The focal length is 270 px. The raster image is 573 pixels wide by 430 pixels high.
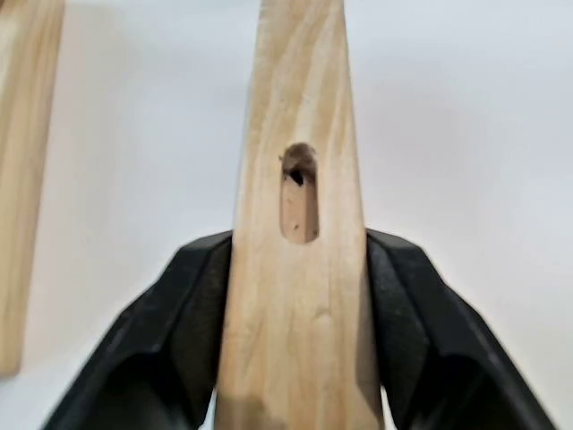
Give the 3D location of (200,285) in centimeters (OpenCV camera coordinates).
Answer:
(-2.1, 1.4, 6.4)

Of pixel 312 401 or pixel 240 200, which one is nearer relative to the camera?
pixel 312 401

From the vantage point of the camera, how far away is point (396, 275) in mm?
63

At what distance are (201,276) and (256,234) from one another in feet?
0.070

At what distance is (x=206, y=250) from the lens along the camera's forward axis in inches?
2.79

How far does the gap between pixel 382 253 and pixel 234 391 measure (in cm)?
5.0

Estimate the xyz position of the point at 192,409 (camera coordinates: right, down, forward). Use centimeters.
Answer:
(-2.2, 4.1, 6.1)

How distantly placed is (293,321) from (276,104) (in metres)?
0.074

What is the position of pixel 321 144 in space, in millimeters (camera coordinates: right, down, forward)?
(10, -28, 92)

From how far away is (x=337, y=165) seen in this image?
9.0 cm

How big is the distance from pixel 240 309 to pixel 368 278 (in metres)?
0.036

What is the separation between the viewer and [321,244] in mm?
79

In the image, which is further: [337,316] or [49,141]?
[49,141]

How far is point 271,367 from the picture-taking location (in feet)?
0.221

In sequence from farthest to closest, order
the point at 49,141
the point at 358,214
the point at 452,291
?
1. the point at 49,141
2. the point at 358,214
3. the point at 452,291

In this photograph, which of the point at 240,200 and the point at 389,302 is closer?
the point at 389,302

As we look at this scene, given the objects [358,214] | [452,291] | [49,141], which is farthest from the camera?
[49,141]

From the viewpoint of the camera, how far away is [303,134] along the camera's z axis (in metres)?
0.094

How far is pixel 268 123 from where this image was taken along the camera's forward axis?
9.5cm

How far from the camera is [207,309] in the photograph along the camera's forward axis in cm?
6.6

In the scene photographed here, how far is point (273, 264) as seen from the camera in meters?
0.077

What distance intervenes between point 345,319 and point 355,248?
20 mm
